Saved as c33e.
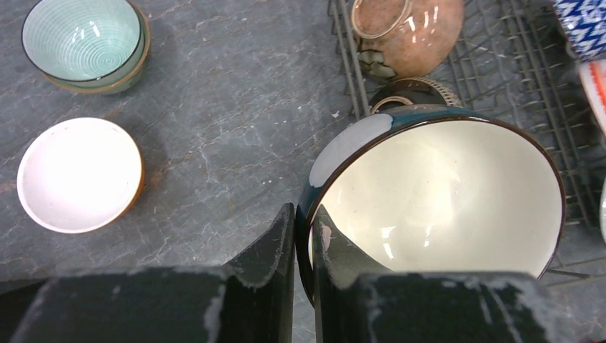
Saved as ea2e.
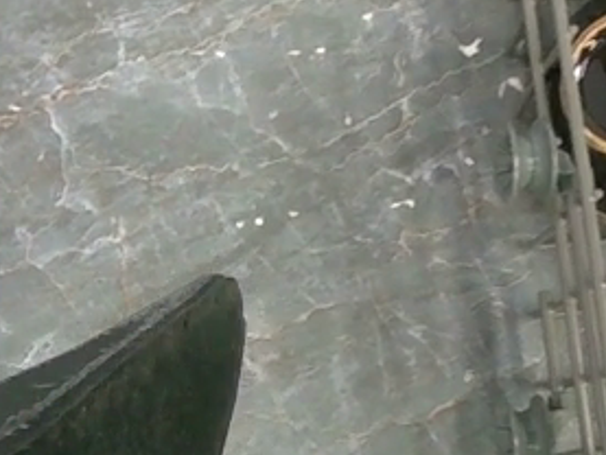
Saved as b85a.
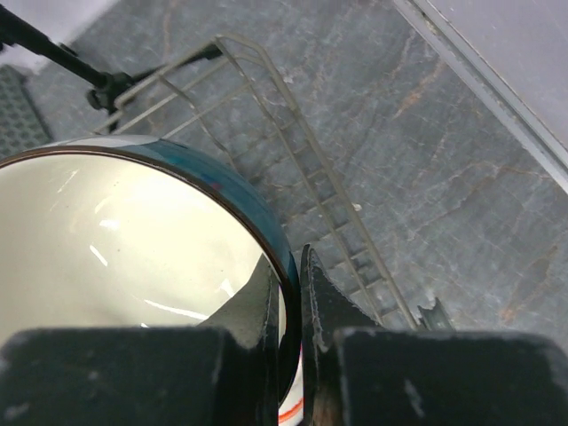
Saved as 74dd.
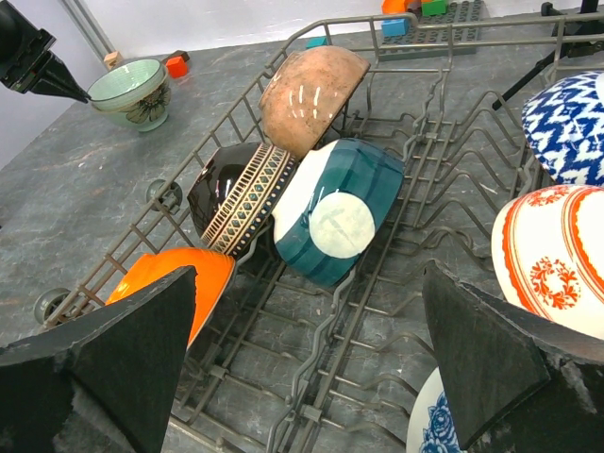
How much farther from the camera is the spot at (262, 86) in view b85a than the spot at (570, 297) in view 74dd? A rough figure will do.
20 centimetres

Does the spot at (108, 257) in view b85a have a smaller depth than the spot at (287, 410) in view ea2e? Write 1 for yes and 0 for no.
1

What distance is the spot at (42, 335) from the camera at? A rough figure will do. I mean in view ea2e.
38 centimetres

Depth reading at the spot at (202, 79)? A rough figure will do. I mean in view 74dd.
68 centimetres

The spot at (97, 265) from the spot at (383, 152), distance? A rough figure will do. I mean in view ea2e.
12 centimetres

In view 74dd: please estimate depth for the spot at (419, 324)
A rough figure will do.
30 centimetres

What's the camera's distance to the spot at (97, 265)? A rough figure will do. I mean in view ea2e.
38 centimetres

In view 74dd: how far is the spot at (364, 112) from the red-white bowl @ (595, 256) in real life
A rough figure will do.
33 centimetres

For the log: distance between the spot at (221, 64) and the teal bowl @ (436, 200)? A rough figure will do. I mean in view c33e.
33 centimetres

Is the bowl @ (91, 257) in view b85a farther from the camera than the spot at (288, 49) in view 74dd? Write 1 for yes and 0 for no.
0

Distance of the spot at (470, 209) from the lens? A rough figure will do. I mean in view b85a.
33 centimetres

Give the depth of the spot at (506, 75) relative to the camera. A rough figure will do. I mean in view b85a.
33 centimetres

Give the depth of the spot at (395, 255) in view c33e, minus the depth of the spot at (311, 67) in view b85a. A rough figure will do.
-22 centimetres

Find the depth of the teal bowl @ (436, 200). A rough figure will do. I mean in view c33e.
17 centimetres

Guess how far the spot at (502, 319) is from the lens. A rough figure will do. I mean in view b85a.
32 centimetres

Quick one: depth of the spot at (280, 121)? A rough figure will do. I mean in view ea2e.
40 centimetres

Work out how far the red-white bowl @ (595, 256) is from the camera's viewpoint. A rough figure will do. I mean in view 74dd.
20 centimetres

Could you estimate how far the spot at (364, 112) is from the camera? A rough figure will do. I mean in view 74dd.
48 centimetres

